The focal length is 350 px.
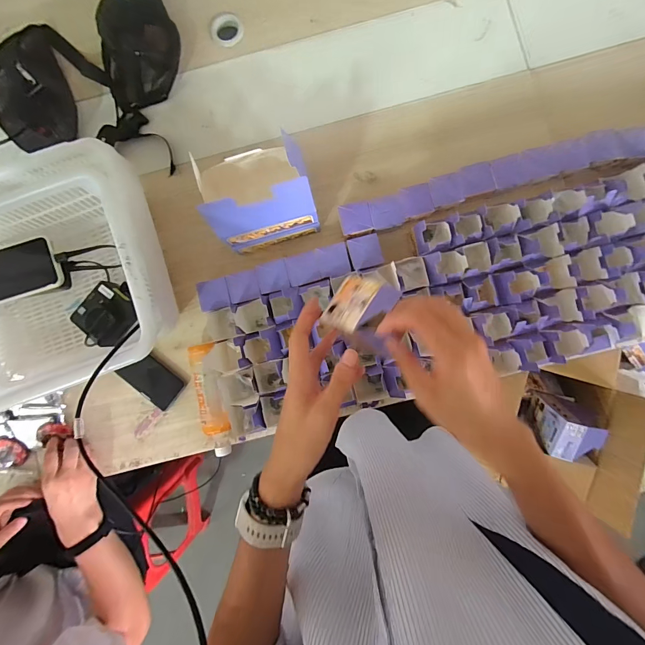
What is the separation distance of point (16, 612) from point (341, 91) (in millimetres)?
1268

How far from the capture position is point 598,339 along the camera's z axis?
0.655 meters

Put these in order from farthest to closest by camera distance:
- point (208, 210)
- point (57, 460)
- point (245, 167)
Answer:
point (57, 460), point (245, 167), point (208, 210)

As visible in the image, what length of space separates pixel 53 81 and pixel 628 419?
67.72 inches

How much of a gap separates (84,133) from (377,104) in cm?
65.1

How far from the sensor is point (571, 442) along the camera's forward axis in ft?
3.564

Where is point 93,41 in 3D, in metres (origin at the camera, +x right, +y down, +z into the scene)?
(-0.505, -0.622, 0.724)

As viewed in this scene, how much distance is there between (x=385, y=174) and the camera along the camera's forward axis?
0.732m

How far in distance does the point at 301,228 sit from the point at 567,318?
0.523 metres

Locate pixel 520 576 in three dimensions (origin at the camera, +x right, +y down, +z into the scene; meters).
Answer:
(0.161, 0.203, 0.302)

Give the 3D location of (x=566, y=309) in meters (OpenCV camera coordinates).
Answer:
(0.448, -0.028, 0.641)

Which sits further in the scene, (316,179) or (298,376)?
(316,179)

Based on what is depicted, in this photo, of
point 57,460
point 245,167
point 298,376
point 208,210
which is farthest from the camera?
point 57,460

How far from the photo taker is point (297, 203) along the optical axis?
57.6 centimetres

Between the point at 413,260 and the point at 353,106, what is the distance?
394 mm

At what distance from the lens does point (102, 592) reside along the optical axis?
2.379 feet

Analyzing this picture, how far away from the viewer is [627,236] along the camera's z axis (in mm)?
635

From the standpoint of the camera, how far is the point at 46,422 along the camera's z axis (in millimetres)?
739

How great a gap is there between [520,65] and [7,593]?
62.19 inches

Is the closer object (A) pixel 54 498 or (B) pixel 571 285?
(B) pixel 571 285

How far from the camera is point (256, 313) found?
717 millimetres

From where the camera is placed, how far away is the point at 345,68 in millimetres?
714
